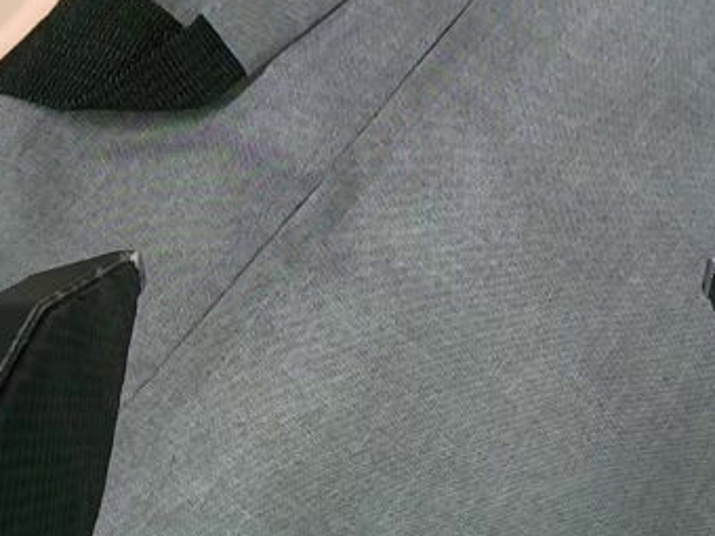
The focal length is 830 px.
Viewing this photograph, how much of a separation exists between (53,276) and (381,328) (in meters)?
0.110

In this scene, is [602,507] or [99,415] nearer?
[99,415]

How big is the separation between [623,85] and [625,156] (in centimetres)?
1.9

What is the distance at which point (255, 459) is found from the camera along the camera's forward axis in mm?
184

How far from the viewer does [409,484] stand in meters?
0.184

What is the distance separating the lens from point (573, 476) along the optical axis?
186mm

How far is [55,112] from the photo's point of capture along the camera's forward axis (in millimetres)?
207

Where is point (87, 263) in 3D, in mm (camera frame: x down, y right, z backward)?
(-1, -32, -97)

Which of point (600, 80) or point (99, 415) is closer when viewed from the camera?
point (99, 415)

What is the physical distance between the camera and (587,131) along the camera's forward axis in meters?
0.202

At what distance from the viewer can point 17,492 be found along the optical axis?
6.8 cm

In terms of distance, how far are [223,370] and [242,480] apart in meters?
0.024

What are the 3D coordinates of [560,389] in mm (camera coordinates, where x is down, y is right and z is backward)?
(28, 46, -191)

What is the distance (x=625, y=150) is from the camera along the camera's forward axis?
0.659ft

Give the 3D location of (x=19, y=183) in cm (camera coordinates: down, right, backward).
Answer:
(-2.1, -8.3, -20.2)

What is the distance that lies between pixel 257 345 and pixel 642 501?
0.092m

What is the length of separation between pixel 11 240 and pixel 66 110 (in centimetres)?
3.5

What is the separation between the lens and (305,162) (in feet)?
0.664

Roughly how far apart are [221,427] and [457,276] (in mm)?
64

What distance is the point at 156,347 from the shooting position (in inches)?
7.51

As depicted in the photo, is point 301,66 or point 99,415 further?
point 301,66
